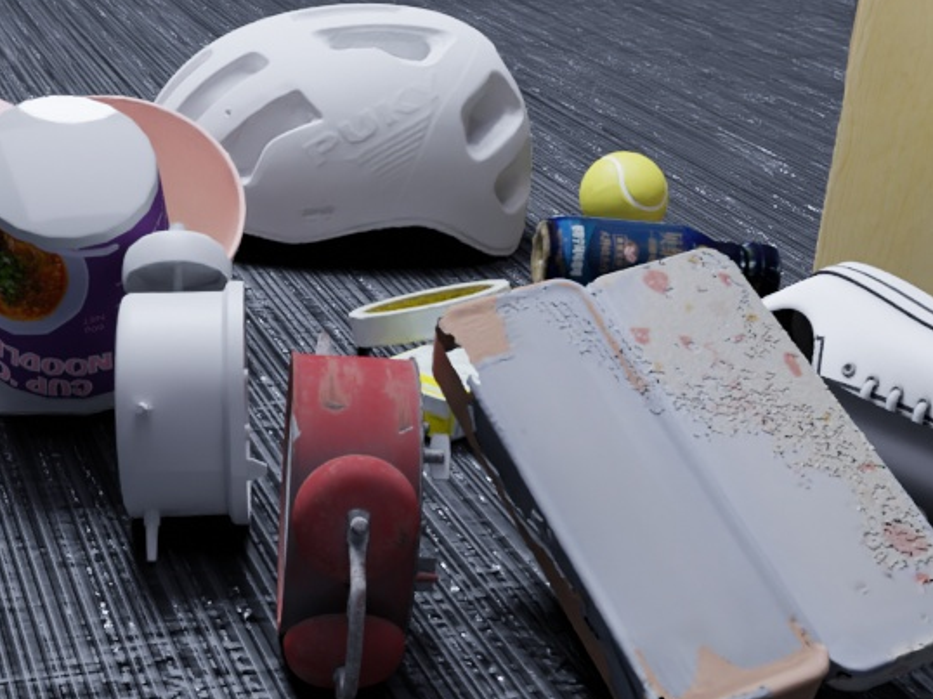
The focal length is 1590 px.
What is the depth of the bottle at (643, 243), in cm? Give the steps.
Edge pixels: (531, 246), (780, 263)
Real size ≈ 16.2 cm
Apparent size = sqrt((780 - 531)^2 + (263 - 246)^2) = 250 px
Distance = focal length * real size / apparent size = 1590 * 16.2 / 250 = 103.0 cm
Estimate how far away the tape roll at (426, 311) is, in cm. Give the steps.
Edge pixels: (348, 322), (511, 286)
Real size ≈ 9.6 cm
Apparent size = sqrt((511 - 348)^2 + (322 - 286)^2) = 167 px
Distance = focal length * real size / apparent size = 1590 * 9.6 / 167 = 91.4 cm
